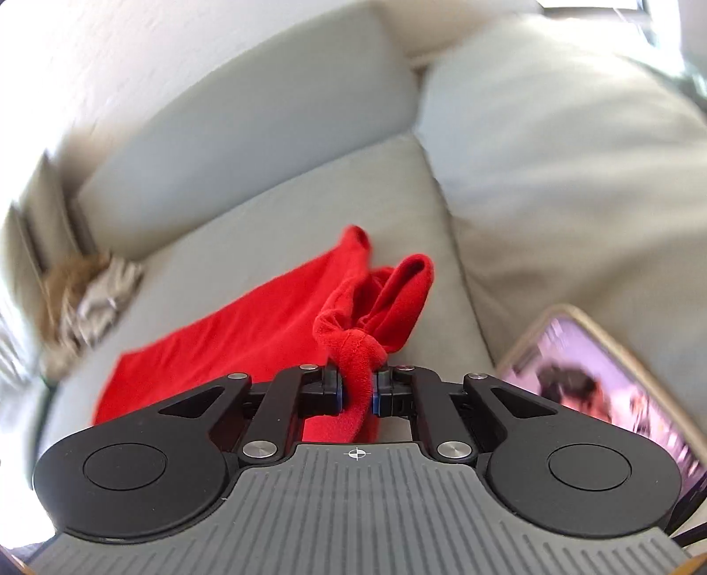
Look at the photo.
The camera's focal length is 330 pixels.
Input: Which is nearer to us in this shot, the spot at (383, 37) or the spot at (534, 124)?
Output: the spot at (534, 124)
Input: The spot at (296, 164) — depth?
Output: Its depth is about 21.0 inches.
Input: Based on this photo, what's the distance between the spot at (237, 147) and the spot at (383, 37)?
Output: They're about 12.6 inches apart.
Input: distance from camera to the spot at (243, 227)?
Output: About 19.0 inches.
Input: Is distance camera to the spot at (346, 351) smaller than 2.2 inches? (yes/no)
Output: No
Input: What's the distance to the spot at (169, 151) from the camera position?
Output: 21.5 inches from the camera.
